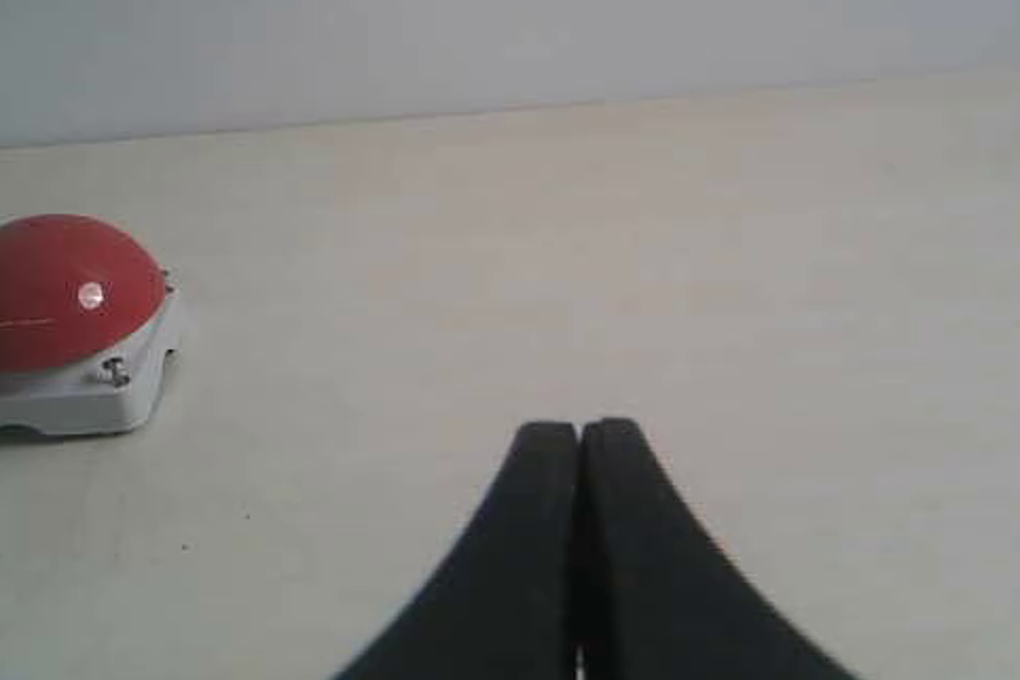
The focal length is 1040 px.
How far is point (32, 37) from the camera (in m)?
0.65
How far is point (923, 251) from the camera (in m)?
0.52
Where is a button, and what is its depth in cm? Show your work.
Position in the image: (49, 295)
Edge pixels: (38, 217), (52, 435)
Size in pixels = √((52 − 38)² + (435 − 217)²) = 218 px
Physical size ≈ 9.1 cm
Depth = focal length × physical size / size in pixels = 1040 × 9.1 / 218 = 43.4 cm
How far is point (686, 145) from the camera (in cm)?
63.2
